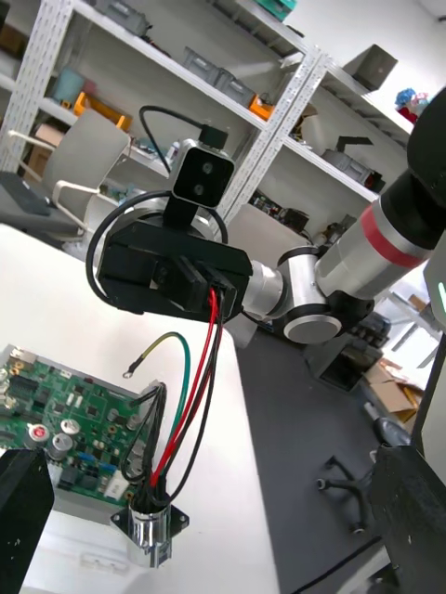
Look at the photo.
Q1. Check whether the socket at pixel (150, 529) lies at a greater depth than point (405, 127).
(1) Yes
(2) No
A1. 2

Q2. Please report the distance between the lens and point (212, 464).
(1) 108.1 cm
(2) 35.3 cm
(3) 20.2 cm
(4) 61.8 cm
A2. 4

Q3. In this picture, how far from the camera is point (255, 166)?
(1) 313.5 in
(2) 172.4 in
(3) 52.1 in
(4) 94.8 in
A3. 4

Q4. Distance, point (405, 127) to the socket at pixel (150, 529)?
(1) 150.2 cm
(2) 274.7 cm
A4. 2

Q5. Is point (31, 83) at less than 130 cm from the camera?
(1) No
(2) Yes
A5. 1

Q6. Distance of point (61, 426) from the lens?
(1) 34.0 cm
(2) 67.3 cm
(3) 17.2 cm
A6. 1

